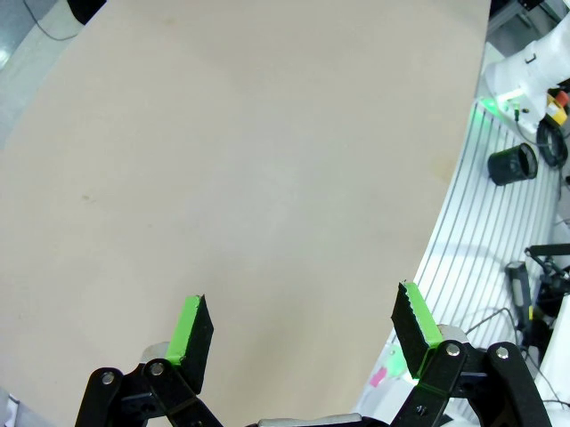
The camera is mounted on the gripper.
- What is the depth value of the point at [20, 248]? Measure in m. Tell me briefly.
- Roughly 0.324 m.
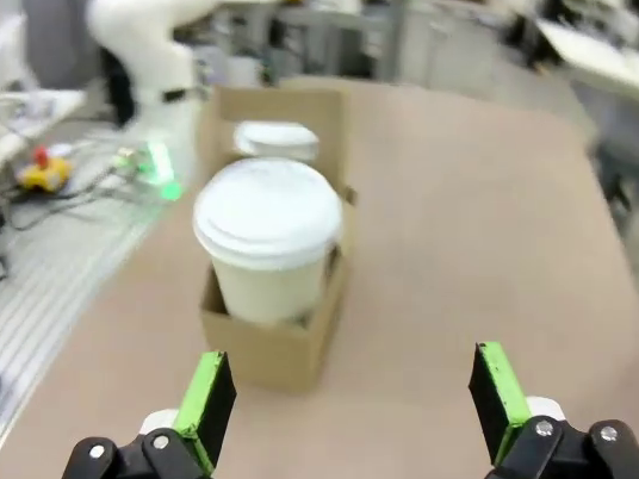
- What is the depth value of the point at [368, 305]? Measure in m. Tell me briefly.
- Roughly 0.419 m.
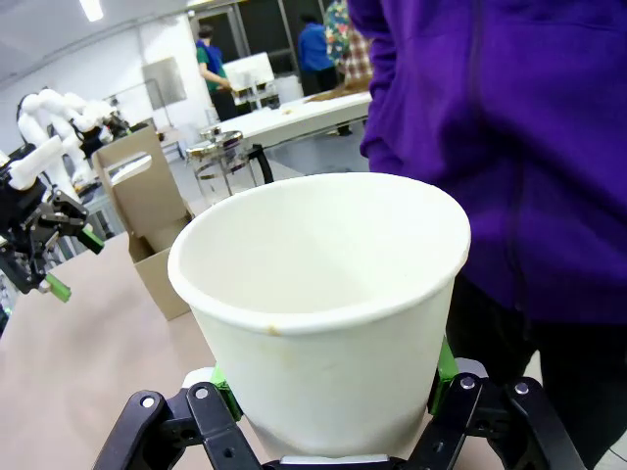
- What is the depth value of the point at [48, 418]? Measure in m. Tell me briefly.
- Roughly 0.301 m.
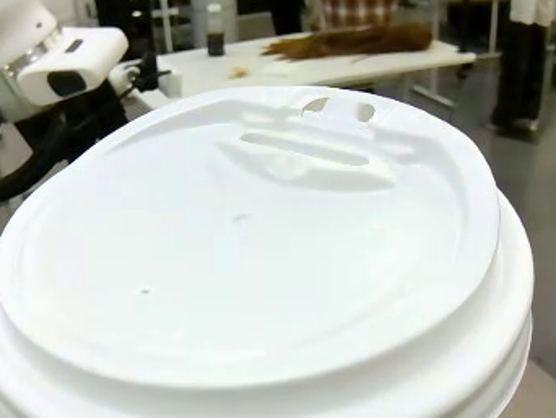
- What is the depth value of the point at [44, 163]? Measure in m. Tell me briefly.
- Roughly 0.452 m.
